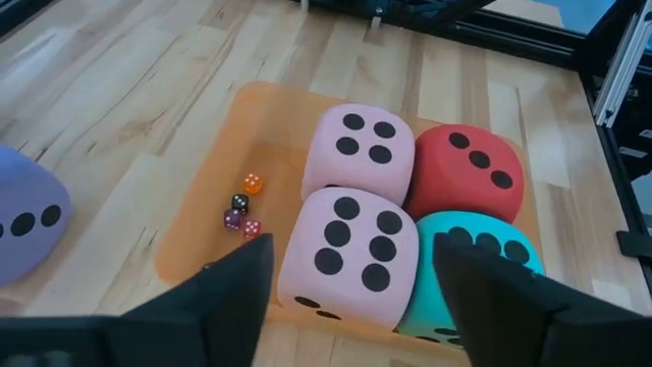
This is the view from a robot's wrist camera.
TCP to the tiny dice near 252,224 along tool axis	15 centimetres
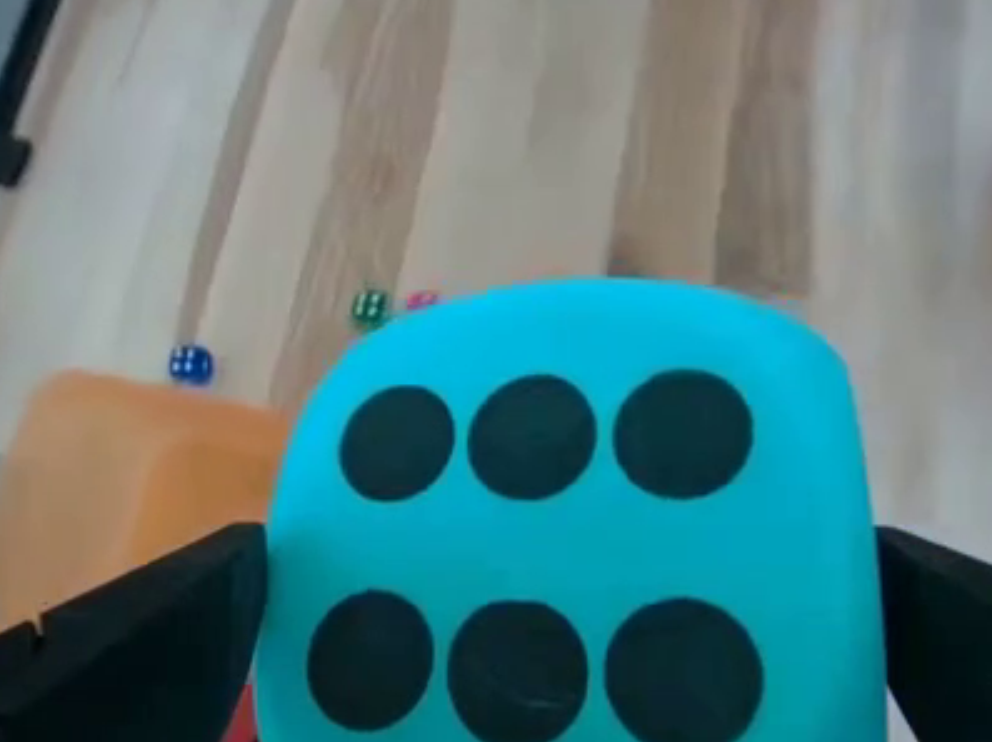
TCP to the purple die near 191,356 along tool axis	25 centimetres
